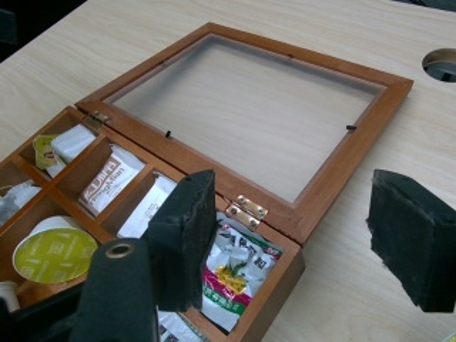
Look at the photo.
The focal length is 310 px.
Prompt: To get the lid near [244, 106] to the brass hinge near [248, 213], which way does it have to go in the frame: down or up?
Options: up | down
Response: down

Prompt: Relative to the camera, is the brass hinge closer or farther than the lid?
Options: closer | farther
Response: closer

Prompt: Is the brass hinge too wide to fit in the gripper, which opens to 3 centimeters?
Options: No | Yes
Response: No

